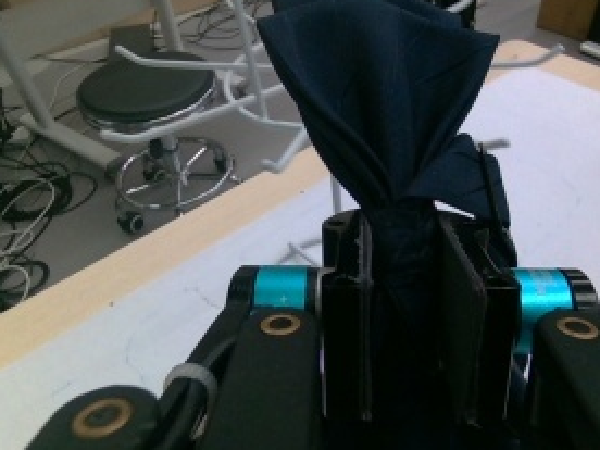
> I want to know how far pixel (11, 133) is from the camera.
1.78 m
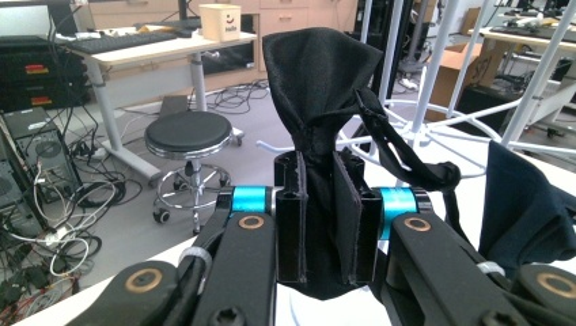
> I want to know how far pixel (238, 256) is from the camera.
0.06 m
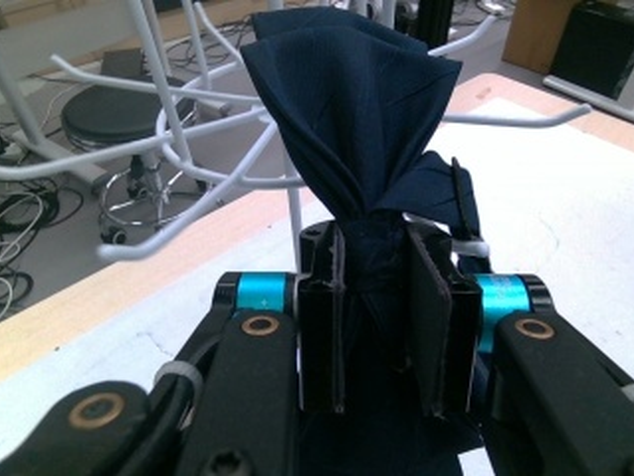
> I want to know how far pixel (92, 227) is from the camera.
1.37 m
